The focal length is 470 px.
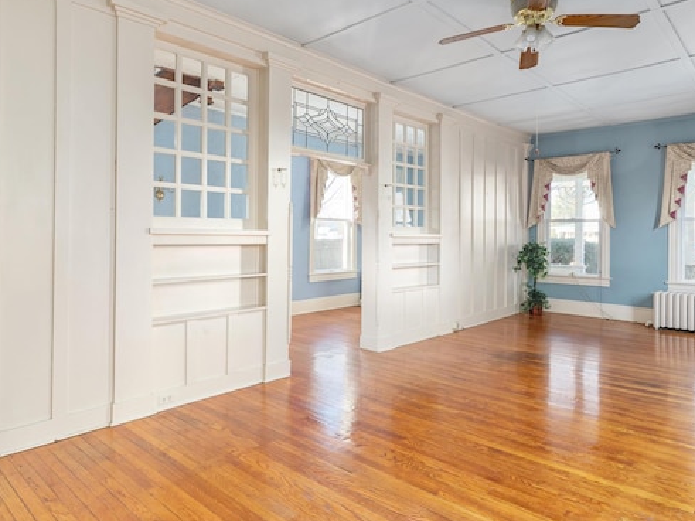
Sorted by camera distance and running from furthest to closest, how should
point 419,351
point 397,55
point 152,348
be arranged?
point 419,351 > point 397,55 > point 152,348

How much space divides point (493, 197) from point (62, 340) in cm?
574

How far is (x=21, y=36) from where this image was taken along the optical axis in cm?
280

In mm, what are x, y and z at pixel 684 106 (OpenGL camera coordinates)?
(4398, 2003, -5757)

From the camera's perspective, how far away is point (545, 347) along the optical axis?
17.6 feet

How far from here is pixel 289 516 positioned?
219 centimetres

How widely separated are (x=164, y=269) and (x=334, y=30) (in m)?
2.36

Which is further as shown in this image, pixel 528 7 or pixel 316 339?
pixel 316 339

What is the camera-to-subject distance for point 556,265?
763 cm

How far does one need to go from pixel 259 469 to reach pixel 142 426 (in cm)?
107

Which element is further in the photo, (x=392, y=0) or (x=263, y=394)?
(x=263, y=394)

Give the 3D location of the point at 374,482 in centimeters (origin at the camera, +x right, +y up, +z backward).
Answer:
(15, -114, -247)

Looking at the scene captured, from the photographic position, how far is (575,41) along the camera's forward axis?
152 inches

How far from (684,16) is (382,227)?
128 inches

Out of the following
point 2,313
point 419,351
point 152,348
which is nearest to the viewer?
point 2,313

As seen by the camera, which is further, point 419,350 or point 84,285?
point 419,350

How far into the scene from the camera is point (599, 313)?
7169 millimetres

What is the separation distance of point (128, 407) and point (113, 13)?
2632 millimetres

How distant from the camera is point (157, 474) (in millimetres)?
2591

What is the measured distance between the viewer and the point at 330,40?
405cm

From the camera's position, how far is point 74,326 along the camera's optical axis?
3.07 meters

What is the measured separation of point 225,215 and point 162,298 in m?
0.83

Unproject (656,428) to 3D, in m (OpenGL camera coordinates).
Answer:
(2.08, -1.13, -3.08)
